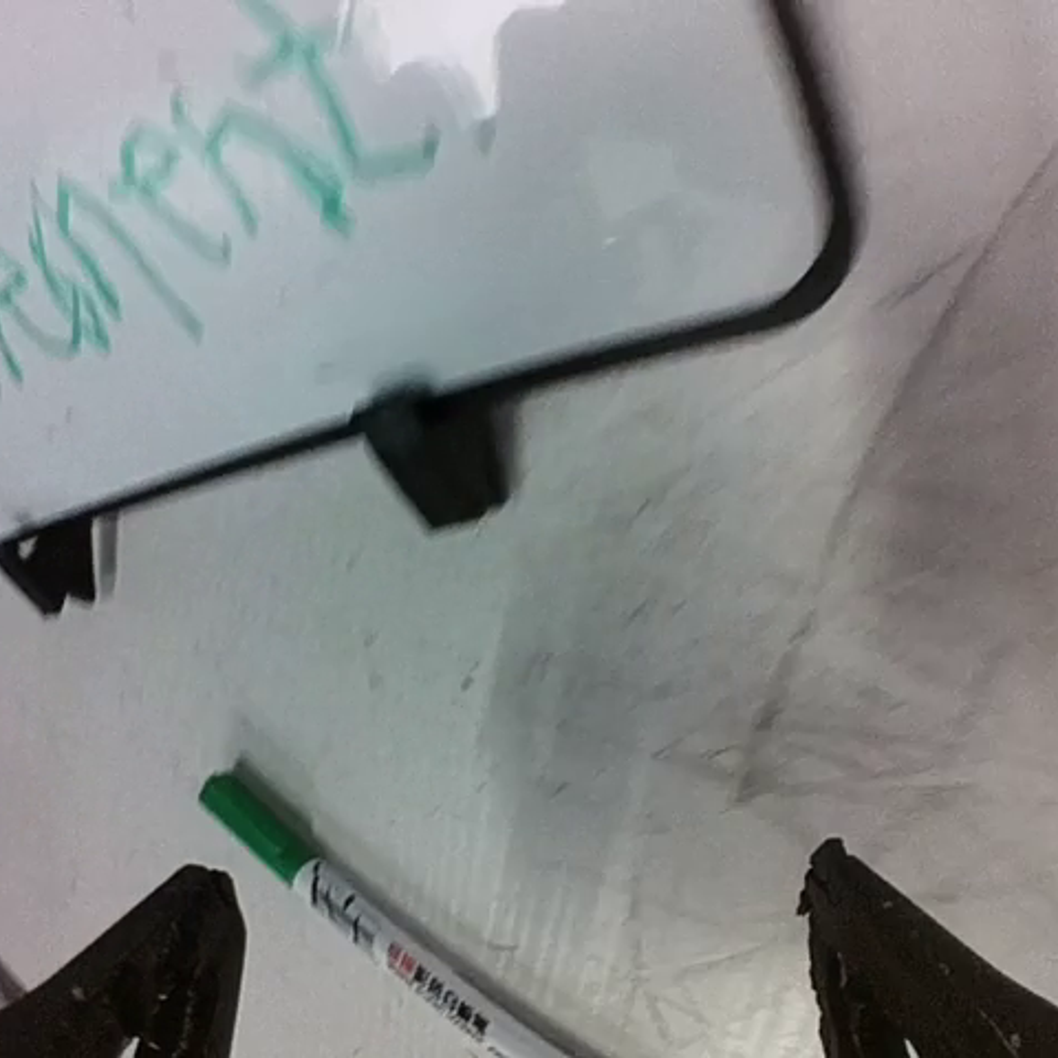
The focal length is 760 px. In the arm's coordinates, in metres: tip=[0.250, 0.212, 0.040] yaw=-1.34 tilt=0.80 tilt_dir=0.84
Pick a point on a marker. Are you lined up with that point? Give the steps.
Marker: at (483, 1023)
Where the gripper would land if lowered straight down: (658, 838)
Error right in the picture ≈ -0.042 m
Error up in the picture ≈ -0.051 m
Picture right, in the arm's axes = (cos(yaw), sin(yaw)) = (cos(-1.34), sin(-1.34)) = (0.229, -0.973)
Picture up, in the arm's axes = (-sin(yaw), cos(yaw)) = (0.973, 0.229)
Move = error right · picture right + error up · picture up = -0.042 · (0.229, -0.973) + (-0.051) · (0.973, 0.229) = (-0.059, 0.029) m
Goal = tip + move = (0.250, 0.212) + (-0.059, 0.029) = (0.191, 0.241) m
Distance to move = √((-0.059)² + 0.029²) = 0.066 m
Lined up (within 0.02 m)? 0.066 ≥ 0.02, so no
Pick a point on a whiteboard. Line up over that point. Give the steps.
Whiteboard: at (146, 236)
Where the gripper would land if lowered straight down: (658, 838)
Error right in the picture ≈ -0.072 m
Error up in the picture ≈ 0.113 m
Picture right, in the arm's axes = (cos(yaw), sin(yaw)) = (cos(-1.34), sin(-1.34)) = (0.229, -0.973)
Picture up, in the arm's axes = (-sin(yaw), cos(yaw)) = (0.973, 0.229)
Move = error right · picture right + error up · picture up = -0.072 · (0.229, -0.973) + 0.113 · (0.973, 0.229) = (0.093, 0.096) m
Goal = tip + move = (0.250, 0.212) + (0.093, 0.096) = (0.343, 0.308) m
Distance to move = √(0.093² + 0.096²) = 0.134 m
Lined up before the move (within 0.02 m)? 0.134 ≥ 0.02, so no
